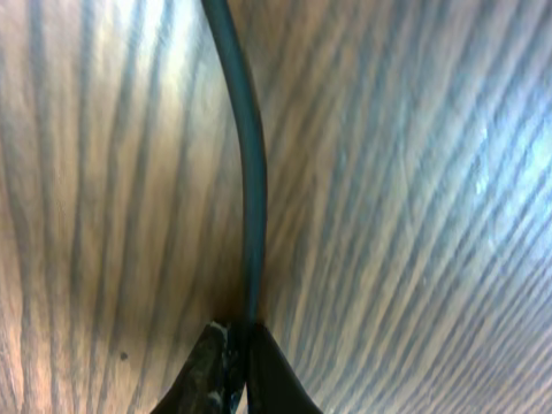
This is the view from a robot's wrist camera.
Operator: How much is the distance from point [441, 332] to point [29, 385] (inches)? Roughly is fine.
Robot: 5
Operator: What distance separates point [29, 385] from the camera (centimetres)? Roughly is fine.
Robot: 11
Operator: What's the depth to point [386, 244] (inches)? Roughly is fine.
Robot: 3
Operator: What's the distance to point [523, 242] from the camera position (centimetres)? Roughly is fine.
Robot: 8
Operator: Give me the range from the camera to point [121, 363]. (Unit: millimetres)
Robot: 106
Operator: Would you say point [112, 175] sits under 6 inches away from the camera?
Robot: yes
